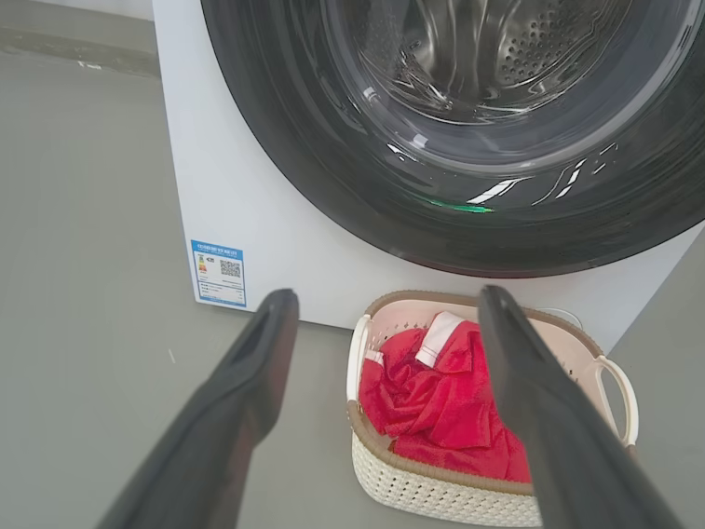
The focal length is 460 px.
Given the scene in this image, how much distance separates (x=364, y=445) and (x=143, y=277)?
19.54 inches

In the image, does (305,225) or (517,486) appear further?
(305,225)

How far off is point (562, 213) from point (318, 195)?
25.0 cm

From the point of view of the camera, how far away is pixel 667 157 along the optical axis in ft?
1.28

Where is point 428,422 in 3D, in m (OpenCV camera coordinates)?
(0.080, 0.163, 0.488)

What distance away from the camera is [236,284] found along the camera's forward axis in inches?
26.14

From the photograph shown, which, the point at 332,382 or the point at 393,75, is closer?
the point at 393,75

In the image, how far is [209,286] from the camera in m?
0.68

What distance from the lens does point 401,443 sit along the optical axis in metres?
0.50

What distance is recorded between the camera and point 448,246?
1.592 ft

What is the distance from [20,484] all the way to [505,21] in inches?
27.27

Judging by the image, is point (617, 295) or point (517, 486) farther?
point (617, 295)

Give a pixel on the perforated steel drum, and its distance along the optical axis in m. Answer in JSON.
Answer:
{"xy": [536, 51], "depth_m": 0.412}

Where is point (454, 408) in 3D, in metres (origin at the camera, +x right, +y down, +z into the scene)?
(0.104, 0.145, 0.473)

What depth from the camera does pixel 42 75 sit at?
1185 mm

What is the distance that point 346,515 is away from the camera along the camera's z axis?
52.4 cm

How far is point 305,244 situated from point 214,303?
20.1 cm

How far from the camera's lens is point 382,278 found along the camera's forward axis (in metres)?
0.61
